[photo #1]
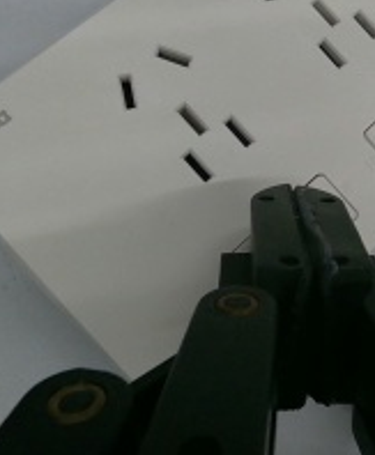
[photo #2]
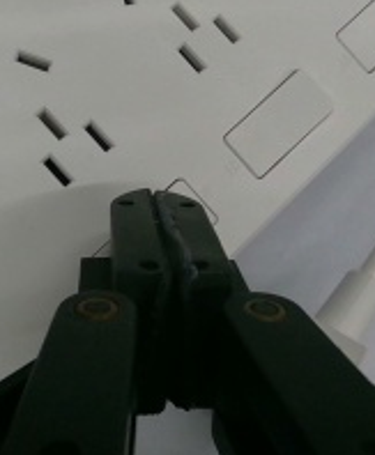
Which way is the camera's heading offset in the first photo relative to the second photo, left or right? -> left
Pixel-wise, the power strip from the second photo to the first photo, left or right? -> right
